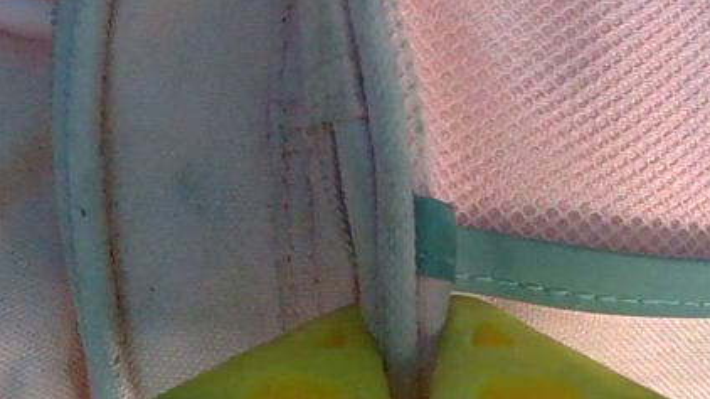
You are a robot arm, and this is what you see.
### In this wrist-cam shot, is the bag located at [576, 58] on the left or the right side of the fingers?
Should be right.

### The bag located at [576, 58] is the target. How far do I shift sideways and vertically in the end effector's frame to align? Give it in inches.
Shift 1.0in to the right and 1.3in up.

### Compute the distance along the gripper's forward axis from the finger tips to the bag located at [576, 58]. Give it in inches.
About 1.0in, forward only.

